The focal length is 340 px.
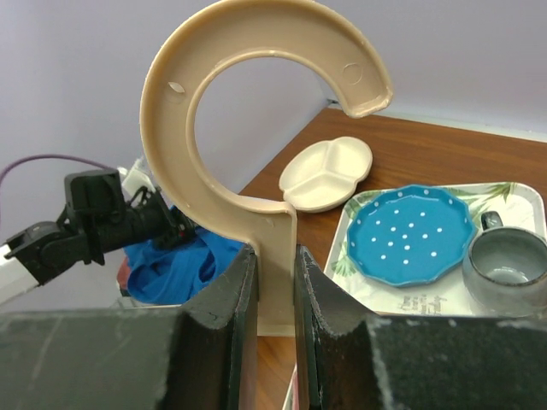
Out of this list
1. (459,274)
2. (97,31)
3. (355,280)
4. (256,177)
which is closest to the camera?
(459,274)

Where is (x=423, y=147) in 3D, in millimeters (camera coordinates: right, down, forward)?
(288, -127, 673)

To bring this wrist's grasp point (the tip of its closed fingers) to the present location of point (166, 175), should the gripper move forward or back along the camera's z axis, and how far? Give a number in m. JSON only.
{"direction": "back", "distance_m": 0.038}

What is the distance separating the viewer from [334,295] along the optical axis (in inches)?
3.47

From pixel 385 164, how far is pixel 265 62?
0.405 meters

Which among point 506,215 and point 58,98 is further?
point 58,98

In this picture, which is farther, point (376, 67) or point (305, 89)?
point (305, 89)

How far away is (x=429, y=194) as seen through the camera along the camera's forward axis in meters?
0.569

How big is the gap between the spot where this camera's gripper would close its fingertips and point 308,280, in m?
0.052

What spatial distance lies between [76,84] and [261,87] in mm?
418

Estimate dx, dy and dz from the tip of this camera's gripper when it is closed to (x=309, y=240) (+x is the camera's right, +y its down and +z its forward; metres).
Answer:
(0.059, 0.041, 0.511)

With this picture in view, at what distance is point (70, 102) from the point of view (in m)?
0.628

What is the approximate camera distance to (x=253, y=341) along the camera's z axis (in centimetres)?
8.9

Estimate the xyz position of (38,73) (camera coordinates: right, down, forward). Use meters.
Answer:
(-0.427, -0.243, 0.587)

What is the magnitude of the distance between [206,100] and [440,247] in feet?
1.937

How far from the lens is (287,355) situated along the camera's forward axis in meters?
0.527

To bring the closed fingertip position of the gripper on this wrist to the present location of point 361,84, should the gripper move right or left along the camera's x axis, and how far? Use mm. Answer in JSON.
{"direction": "right", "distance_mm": 26}

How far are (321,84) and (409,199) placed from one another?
0.521 meters

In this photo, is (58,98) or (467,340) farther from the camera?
(58,98)

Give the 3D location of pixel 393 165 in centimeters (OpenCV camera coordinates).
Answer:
(23.0, -9.1, 68.1)

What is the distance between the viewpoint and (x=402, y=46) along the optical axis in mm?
665

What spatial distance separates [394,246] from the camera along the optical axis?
543 mm

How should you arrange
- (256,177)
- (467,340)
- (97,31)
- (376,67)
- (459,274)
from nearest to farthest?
(467,340) < (376,67) < (459,274) < (97,31) < (256,177)

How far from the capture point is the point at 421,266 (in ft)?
1.626

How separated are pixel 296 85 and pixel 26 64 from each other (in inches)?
23.69

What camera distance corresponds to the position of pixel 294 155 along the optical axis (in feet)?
2.863

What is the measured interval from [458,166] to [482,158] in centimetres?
4.1
